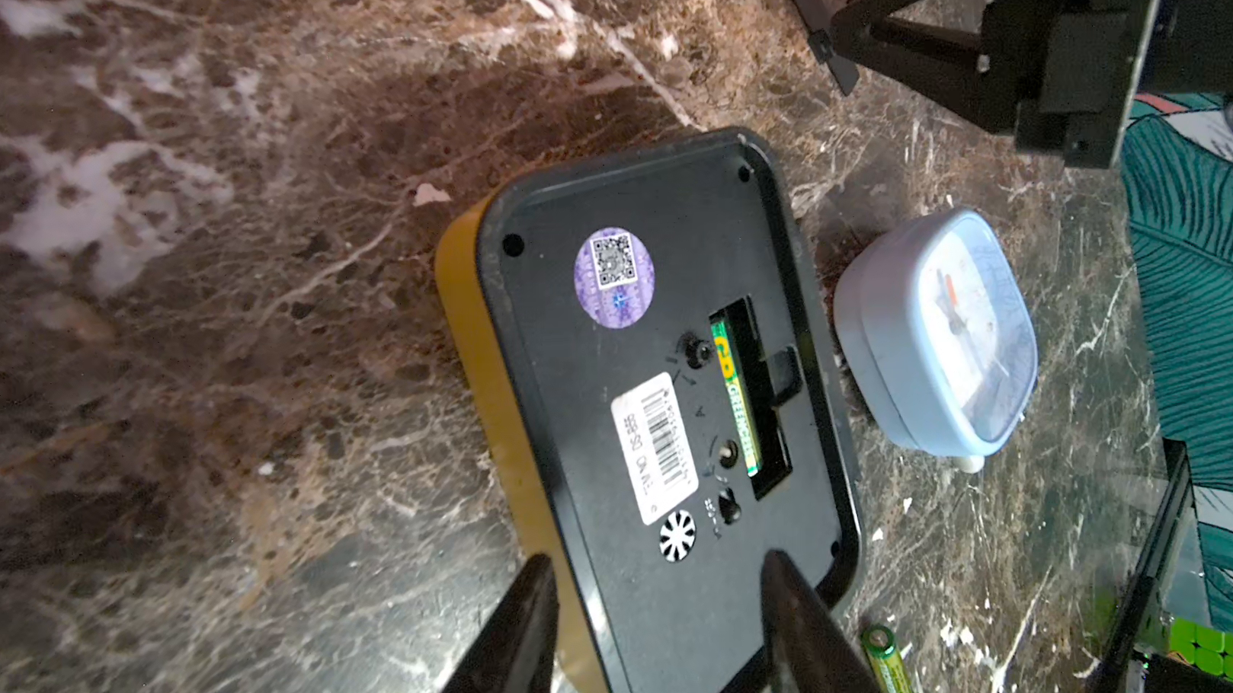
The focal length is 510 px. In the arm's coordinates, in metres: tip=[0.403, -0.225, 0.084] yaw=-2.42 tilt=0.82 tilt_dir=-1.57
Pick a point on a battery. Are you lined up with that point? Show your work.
Battery: pixel (878, 640)
Going straight down, the gripper lands at: (588, 538)
Offset right in the image ≈ 0.168 m
Offset up in the image ≈ -0.084 m
Image right, in the arm's axes = (cos(yaw), sin(yaw)) = (cos(-2.42), sin(-2.42)) = (-0.751, -0.661)
Image up, in the arm's axes = (-sin(yaw), cos(yaw)) = (0.661, -0.751)
Move = offset right × image right + offset up × image up = 0.168 × (-0.751, -0.661) + (-0.084) × (0.661, -0.751) = (-0.182, -0.048) m
New position = tip + move = (0.403, -0.225) + (-0.182, -0.048) = (0.221, -0.273) m
Length of the move = √((-0.182)² + (-0.048)²) = 0.188 m
Lined up (within 0.02 m)? 0.188 ≥ 0.02, so no
